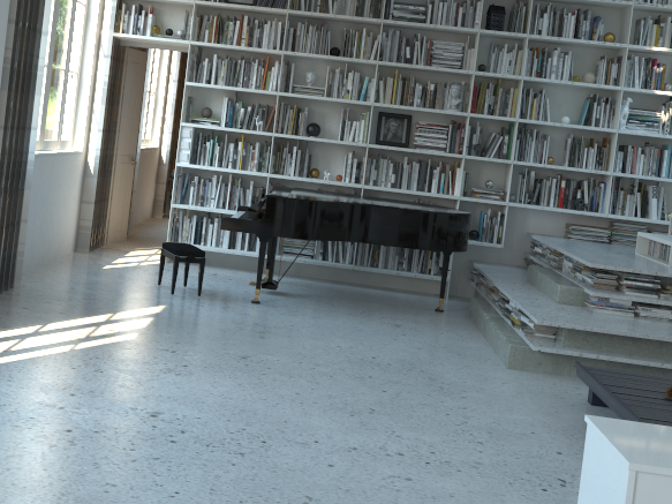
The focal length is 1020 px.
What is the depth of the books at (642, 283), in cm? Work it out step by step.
Edge pixels: (619, 282), (660, 285)
Actual span ≈ 28.3 cm
Span in pixels = sqrt((660 - 619)^2 + (285 - 282)^2) = 41 px
Distance from the camera = focal length * actual span / span in pixels = 1020 * 28.3 / 41 = 704.0 cm
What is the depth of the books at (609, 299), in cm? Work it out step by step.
Edge pixels: (587, 297), (631, 300)
Actual span ≈ 29.6 cm
Span in pixels = sqrt((631 - 587)^2 + (300 - 297)^2) = 44 px
Distance from the camera = focal length * actual span / span in pixels = 1020 * 29.6 / 44 = 686.2 cm
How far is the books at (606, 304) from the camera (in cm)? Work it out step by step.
Edge pixels: (586, 300), (632, 308)
Actual span ≈ 31.7 cm
Span in pixels = sqrt((632 - 586)^2 + (308 - 300)^2) = 47 px
Distance from the camera = focal length * actual span / span in pixels = 1020 * 31.7 / 47 = 688.0 cm
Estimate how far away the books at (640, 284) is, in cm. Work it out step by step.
Edge pixels: (619, 283), (660, 286)
Actual span ≈ 28.7 cm
Span in pixels = sqrt((660 - 619)^2 + (286 - 283)^2) = 41 px
Distance from the camera = focal length * actual span / span in pixels = 1020 * 28.7 / 41 = 714.0 cm
